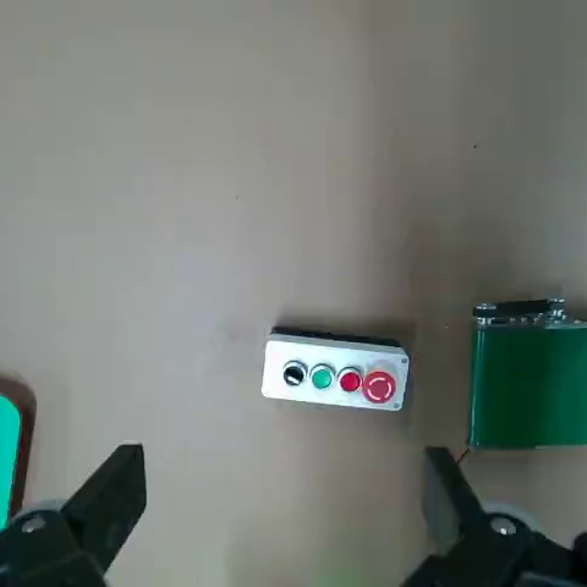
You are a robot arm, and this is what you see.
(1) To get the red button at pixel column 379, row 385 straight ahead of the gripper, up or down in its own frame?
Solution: down
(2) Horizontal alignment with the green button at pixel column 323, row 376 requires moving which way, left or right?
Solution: right
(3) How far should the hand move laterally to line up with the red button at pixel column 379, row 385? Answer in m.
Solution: right: 0.079
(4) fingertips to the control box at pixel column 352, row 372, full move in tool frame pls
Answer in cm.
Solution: right: 4.8 / down: 8.4 / forward: 39.2
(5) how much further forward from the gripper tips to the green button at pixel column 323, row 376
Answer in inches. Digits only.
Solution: 15.3
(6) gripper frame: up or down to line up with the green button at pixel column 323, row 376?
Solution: down
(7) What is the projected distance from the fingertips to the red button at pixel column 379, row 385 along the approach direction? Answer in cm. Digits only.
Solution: 38.3
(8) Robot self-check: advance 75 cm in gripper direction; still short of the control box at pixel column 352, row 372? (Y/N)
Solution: N
